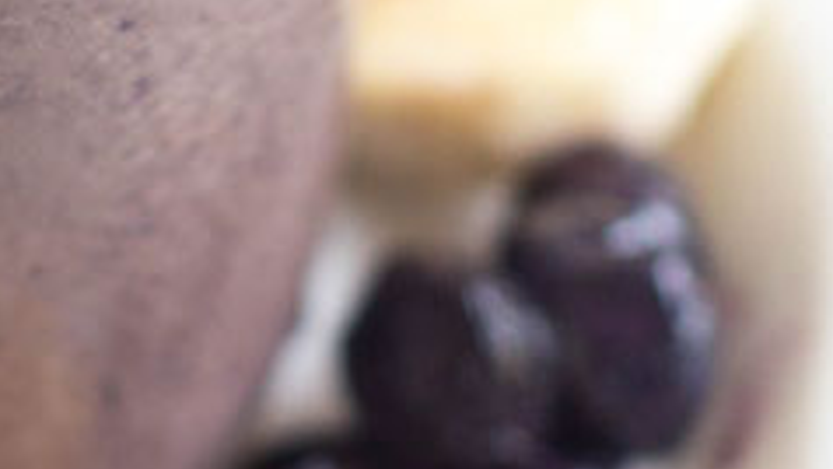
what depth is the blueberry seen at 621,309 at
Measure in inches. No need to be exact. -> The blueberry seen at 621,309 has a depth from the camera of 14in.
